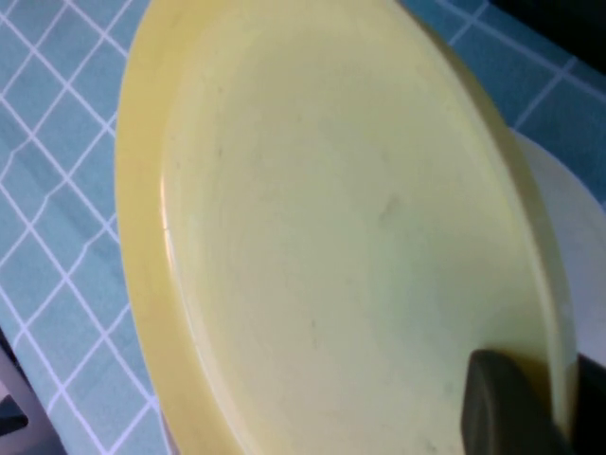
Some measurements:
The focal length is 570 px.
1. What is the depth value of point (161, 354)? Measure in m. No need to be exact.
0.24
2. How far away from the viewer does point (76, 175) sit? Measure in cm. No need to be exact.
37
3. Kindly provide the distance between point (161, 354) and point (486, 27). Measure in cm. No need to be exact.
22
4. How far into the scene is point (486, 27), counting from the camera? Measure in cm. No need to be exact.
28
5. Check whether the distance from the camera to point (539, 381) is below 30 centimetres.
Yes.
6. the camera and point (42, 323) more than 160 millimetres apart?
Yes.
